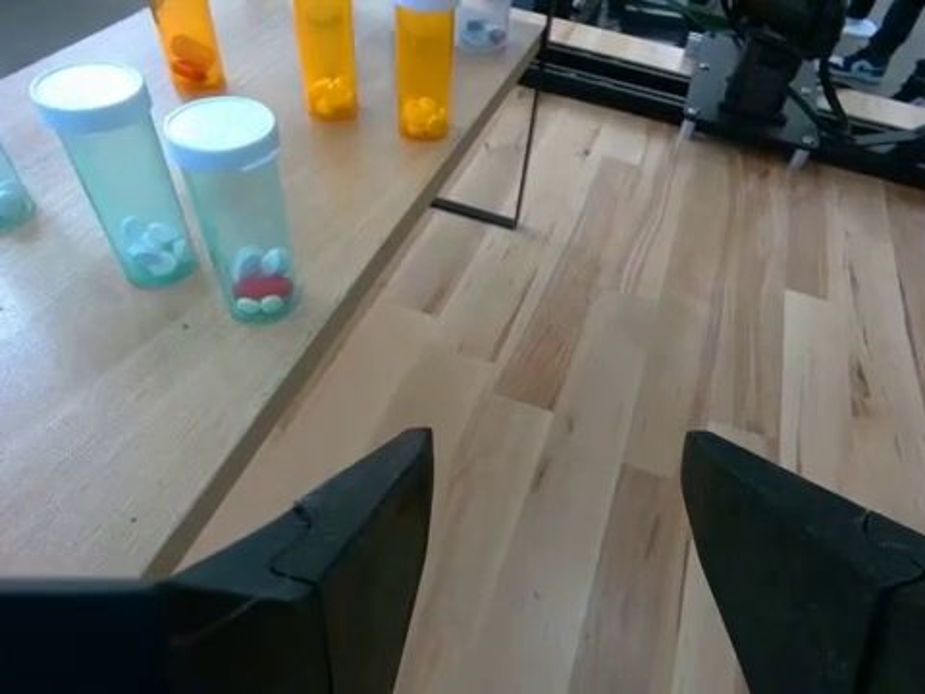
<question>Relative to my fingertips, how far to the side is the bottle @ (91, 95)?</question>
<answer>Left: 0.118 m.</answer>
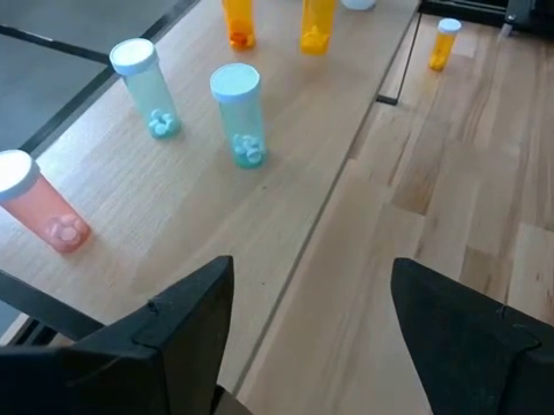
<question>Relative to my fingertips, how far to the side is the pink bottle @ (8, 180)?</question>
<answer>Left: 0.134 m.</answer>
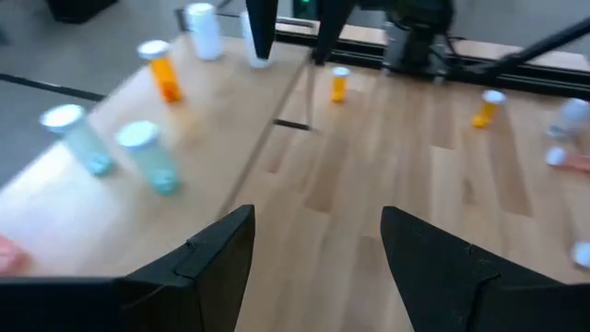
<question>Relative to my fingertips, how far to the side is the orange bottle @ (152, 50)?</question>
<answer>Left: 0.152 m.</answer>
